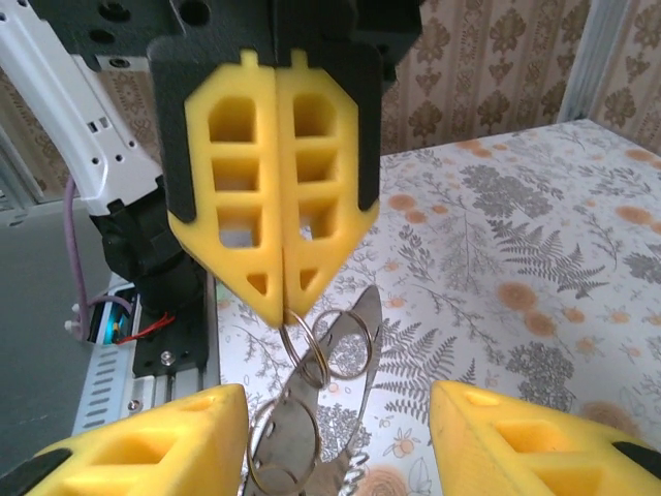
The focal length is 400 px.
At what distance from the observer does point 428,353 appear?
390 mm

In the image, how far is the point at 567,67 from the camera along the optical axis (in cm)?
76.5

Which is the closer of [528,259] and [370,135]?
[370,135]

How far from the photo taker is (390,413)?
1.138ft

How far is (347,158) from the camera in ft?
0.323

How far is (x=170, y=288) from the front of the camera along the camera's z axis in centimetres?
41.2

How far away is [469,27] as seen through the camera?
2.211ft

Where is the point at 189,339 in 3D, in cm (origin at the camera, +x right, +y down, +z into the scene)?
(-14.8, 9.4, 41.2)

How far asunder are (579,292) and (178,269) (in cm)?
42.7

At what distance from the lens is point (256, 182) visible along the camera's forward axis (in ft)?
0.314

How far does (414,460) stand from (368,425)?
0.151 feet

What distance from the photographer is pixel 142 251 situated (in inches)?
14.33

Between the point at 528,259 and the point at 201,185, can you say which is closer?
the point at 201,185

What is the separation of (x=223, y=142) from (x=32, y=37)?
30.5cm

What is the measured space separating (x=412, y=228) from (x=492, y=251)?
0.104 meters

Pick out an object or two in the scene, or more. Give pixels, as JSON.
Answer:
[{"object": "flat metal plate", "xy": [311, 445]}, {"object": "keyring", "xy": [322, 350]}]

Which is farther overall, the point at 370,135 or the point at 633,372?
the point at 633,372

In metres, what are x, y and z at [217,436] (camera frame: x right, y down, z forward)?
(-0.021, 0.034, 0.072)
